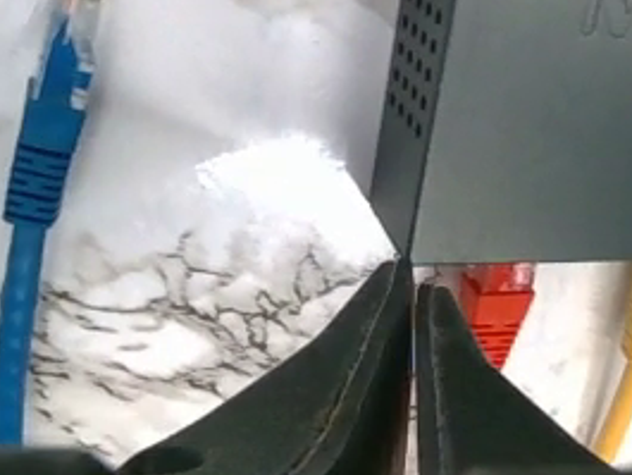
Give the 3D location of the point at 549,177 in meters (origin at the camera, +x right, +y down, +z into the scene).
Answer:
(0.042, -0.011, 0.164)

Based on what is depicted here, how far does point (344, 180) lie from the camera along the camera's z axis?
0.600 ft

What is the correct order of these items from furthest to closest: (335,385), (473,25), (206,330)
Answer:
(206,330) → (473,25) → (335,385)

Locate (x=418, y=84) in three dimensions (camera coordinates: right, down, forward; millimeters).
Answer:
(18, -26, 157)

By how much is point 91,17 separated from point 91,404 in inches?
3.07

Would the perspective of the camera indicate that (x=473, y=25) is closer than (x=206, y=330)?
Yes

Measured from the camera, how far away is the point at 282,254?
0.615 feet

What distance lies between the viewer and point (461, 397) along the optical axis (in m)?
0.095

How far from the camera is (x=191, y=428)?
0.305 feet

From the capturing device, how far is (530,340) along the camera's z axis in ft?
0.701

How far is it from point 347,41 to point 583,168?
4.9cm

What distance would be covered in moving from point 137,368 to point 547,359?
3.67 inches

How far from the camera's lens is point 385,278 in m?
0.145

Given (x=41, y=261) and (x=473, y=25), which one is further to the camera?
(x=41, y=261)

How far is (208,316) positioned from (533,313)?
7.3cm

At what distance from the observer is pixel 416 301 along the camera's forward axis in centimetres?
15.3

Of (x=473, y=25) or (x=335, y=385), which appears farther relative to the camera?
(x=473, y=25)

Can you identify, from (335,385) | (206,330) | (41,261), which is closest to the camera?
(335,385)

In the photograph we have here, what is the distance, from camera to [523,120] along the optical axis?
0.157 m

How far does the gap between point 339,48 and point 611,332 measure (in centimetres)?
10.1

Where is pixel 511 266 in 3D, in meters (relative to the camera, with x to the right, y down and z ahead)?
(0.039, 0.006, 0.185)

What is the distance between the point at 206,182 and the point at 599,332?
10.3cm

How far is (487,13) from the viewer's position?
0.146 m
